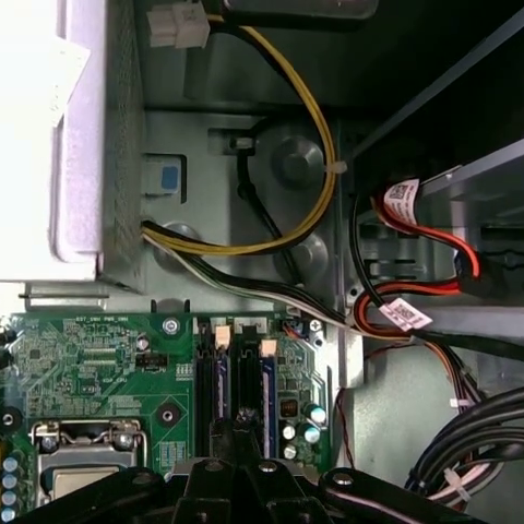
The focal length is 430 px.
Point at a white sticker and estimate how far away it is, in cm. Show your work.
Location: (399, 199)
Opposite edges: (399, 219), (401, 183)
Size in pixels = sqrt((401 - 399)^2 + (219 - 183)^2) = 36 px
Actual size: about 1.4 cm
Distance = focal length * actual size / size in pixels = 430 * 1.4 / 36 = 16.7 cm
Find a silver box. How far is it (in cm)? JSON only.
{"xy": [13, 197], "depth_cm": 7.3}
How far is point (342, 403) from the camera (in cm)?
23.0
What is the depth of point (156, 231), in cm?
20.1
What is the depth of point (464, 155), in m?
0.15
